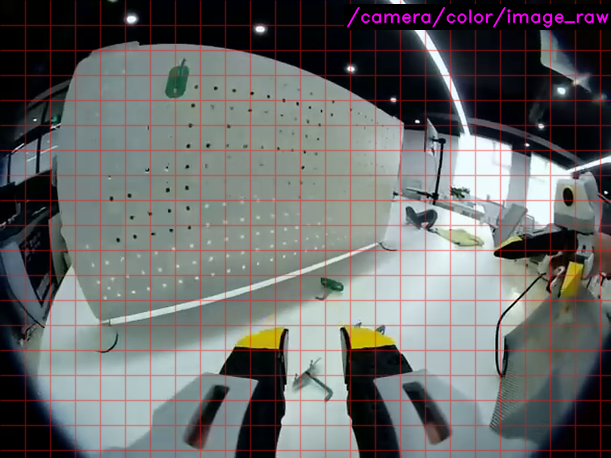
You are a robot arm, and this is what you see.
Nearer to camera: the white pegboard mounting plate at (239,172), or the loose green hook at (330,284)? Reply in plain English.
The white pegboard mounting plate.
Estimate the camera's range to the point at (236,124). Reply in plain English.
About 220 millimetres.
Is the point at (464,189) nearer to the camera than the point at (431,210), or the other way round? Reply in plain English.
The point at (431,210) is in front.
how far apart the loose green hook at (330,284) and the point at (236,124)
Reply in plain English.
It's about 295 millimetres.
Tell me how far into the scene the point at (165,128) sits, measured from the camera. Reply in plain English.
Somewhere near 163 millimetres.
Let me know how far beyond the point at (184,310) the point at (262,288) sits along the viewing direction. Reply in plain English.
Around 88 millimetres deeper.
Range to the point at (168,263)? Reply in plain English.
I'd estimate 218 millimetres.
